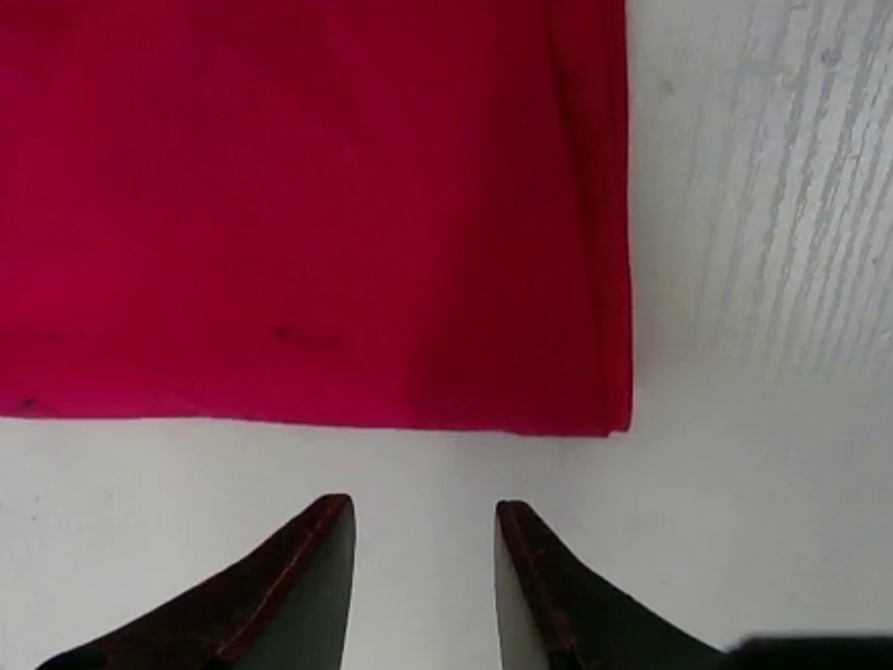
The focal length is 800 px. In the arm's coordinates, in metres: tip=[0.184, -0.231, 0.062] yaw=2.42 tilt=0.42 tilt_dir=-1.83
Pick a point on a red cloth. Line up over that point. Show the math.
Red cloth: pixel (244, 166)
Where the gripper would land: (463, 411)
Gap right in the picture ~ -0.045 m
Gap up in the picture ~ 0.054 m
Picture right, in the arm's axes = (cos(yaw), sin(yaw)) = (cos(2.42), sin(2.42)) = (-0.751, 0.661)
Picture up, in the arm's axes = (-sin(yaw), cos(yaw)) = (-0.661, -0.751)
Move = gap right * picture right + gap up * picture up = -0.045 * (-0.751, 0.661) + 0.054 * (-0.661, -0.751) = (-0.002, -0.070) m
Target = tip + move = (0.184, -0.231) + (-0.002, -0.070) = (0.182, -0.301) m
Distance to move = sqrt((-0.002)**2 + (-0.070)**2) = 0.070 m
Already lined up (within 0.02 m)? 0.070 >= 0.02, so no
